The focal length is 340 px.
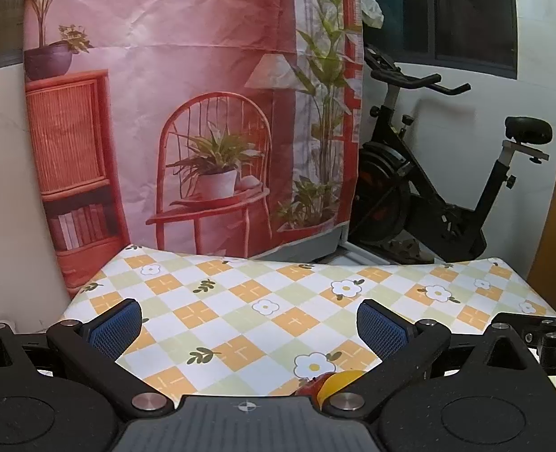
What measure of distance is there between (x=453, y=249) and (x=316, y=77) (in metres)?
0.905

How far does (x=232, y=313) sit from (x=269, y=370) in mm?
133

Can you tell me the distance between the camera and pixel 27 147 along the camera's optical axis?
83.7cm

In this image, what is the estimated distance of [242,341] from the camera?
46.8 cm

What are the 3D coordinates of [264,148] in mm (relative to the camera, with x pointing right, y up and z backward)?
(-45, 264, -1121)

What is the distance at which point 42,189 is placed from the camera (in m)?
0.684

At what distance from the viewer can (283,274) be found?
2.112ft

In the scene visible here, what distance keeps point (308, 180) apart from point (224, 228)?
0.405m

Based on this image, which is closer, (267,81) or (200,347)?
(200,347)

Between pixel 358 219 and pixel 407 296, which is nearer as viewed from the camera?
pixel 407 296

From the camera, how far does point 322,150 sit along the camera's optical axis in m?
1.318

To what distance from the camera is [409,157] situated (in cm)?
139.5

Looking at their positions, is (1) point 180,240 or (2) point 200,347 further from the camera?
(1) point 180,240

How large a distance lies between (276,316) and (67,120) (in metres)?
0.663

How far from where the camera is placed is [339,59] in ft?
3.980

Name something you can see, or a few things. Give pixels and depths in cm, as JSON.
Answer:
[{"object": "yellow fruit", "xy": [337, 380], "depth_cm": 27.7}]

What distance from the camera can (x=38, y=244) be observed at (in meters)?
0.949

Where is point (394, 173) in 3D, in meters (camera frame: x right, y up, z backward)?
(0.520, 0.231, -1.419)
